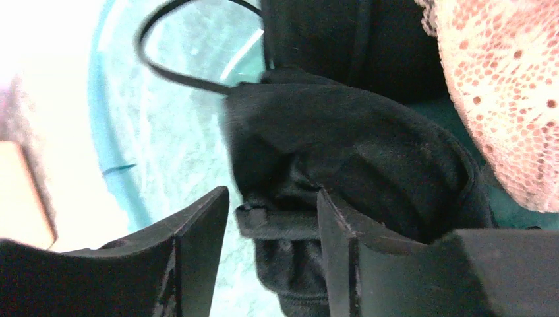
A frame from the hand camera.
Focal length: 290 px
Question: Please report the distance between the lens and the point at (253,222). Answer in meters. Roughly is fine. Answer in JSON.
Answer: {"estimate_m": 0.15}

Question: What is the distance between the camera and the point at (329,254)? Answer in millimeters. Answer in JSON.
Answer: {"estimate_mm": 113}

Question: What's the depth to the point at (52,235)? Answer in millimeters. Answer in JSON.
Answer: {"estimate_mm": 447}

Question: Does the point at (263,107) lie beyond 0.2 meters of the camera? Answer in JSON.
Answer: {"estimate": false}

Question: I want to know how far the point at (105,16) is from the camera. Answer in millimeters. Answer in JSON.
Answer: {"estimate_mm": 157}

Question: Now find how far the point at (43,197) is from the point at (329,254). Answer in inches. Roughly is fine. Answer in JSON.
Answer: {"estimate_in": 21}

